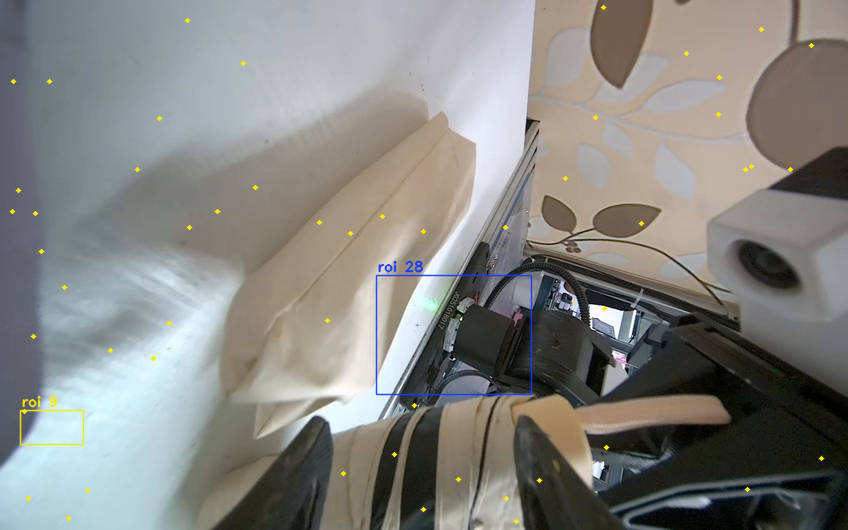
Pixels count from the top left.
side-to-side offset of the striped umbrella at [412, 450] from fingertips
left by 0.4 cm

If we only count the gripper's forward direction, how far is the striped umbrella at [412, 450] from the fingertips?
1.2 cm

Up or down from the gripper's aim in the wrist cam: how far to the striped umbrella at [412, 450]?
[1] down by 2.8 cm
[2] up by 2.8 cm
[1]

